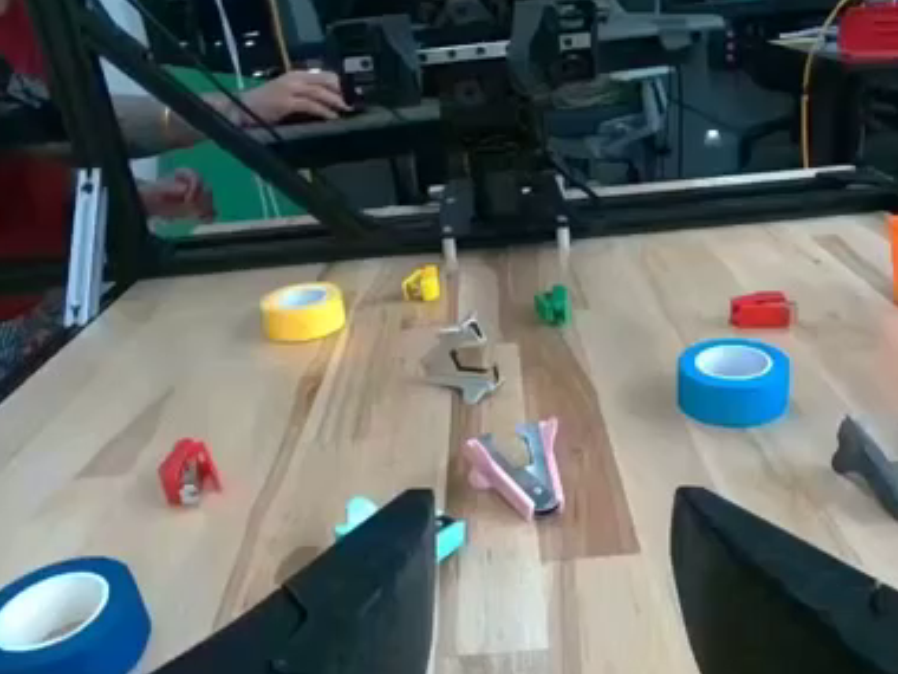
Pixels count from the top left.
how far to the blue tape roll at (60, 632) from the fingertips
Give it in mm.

roughly 271 millimetres

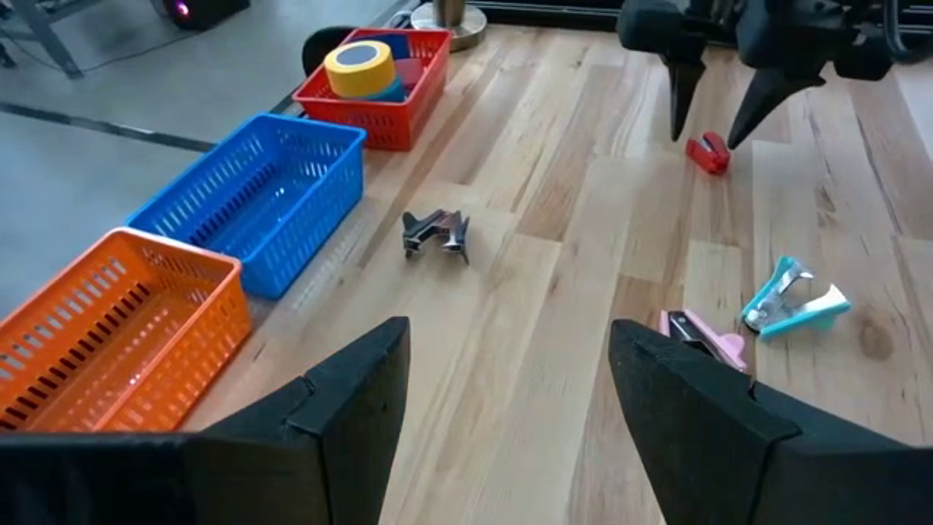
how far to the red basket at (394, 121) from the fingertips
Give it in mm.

roughly 354 millimetres

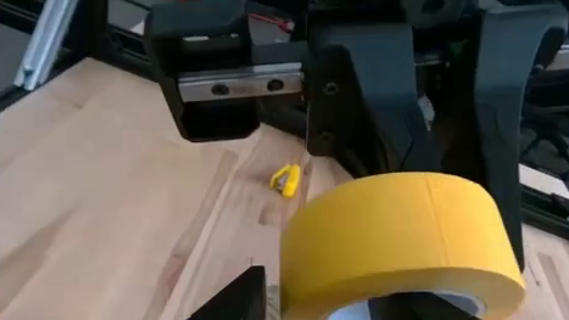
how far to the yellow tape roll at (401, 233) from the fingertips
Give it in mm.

roughly 32 millimetres

